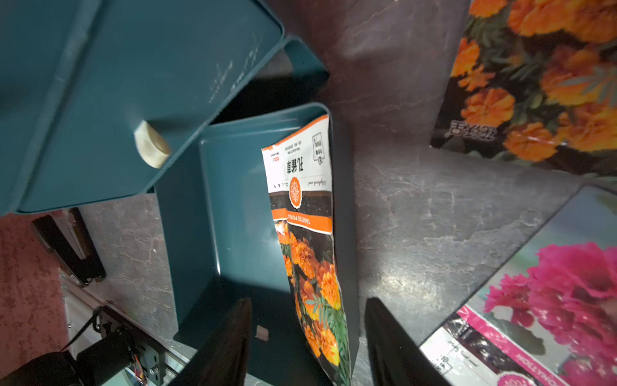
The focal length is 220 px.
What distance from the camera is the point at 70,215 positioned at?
444 millimetres

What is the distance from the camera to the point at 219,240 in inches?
10.50

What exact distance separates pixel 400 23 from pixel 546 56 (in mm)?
90

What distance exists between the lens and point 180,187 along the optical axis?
0.230 meters

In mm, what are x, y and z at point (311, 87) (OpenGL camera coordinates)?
(6, 86, -196)

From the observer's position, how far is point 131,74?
0.095 metres

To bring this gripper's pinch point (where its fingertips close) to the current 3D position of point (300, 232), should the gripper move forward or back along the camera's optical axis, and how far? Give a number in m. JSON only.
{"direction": "forward", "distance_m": 0.079}

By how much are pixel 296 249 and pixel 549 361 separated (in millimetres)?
187

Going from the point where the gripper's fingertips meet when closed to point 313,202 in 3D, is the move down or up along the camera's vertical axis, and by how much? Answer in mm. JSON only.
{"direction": "up", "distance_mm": 42}

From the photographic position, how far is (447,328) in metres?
0.173

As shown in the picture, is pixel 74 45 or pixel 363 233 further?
pixel 363 233

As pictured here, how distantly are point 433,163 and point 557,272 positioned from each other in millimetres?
98

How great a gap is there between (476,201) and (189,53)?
0.648ft

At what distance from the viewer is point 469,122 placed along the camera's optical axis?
150mm

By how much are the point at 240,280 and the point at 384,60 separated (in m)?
0.257

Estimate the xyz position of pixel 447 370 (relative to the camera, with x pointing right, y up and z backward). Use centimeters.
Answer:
(11.7, -13.7, -17.6)

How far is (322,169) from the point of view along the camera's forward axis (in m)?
0.141

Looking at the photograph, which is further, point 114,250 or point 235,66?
point 114,250

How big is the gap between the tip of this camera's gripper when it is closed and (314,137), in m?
0.097

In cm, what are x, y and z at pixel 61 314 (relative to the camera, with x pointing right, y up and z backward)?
(-62.8, -30.0, -55.7)

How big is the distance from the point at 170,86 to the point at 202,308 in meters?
0.230

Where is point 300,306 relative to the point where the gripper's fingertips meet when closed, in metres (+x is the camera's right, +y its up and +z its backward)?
(-0.004, -0.046, -0.097)

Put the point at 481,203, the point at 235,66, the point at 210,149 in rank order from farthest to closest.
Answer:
the point at 210,149 > the point at 481,203 > the point at 235,66

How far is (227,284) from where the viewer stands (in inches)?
10.64

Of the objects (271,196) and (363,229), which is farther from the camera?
(271,196)

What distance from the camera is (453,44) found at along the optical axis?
15.0 centimetres

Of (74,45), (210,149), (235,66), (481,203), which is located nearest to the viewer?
(74,45)
